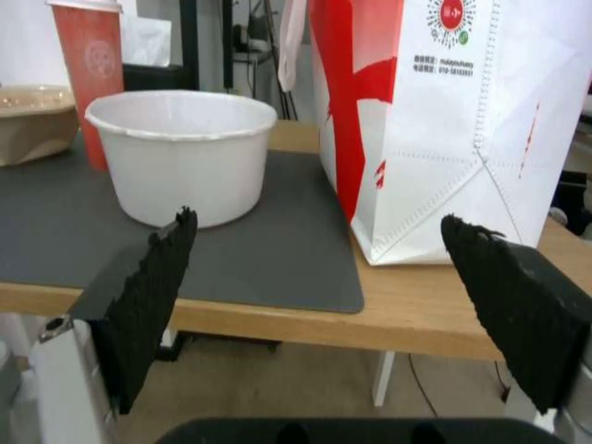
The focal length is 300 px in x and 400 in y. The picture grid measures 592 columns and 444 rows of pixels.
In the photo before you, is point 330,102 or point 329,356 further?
point 329,356

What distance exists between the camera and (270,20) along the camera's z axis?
2529 mm

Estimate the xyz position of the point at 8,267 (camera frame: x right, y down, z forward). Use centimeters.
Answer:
(-27.6, 3.4, 28.5)

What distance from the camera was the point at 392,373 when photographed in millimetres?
1267

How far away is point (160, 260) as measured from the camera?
0.312 feet

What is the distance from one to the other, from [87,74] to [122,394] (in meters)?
0.454

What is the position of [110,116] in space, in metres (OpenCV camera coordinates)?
(-0.244, -0.102, 0.389)

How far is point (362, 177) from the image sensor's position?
0.993 feet

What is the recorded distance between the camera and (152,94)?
0.445m

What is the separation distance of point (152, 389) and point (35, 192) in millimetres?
891

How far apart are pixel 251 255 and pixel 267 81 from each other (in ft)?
7.646

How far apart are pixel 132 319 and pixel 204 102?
43.8 cm

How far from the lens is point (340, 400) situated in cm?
115.3

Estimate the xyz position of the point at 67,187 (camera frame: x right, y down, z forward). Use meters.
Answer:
(-0.325, -0.035, 0.420)

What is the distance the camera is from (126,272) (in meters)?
0.083

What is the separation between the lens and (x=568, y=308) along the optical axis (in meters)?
0.073

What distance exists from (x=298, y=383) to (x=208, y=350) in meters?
0.402

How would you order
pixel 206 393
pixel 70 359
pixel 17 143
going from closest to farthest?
pixel 70 359, pixel 17 143, pixel 206 393

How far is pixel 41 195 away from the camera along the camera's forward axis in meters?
0.397

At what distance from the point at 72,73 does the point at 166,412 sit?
93.6 cm

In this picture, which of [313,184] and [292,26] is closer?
[292,26]

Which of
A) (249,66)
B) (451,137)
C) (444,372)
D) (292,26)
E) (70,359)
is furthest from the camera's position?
(249,66)

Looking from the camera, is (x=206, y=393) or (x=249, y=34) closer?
(x=206, y=393)
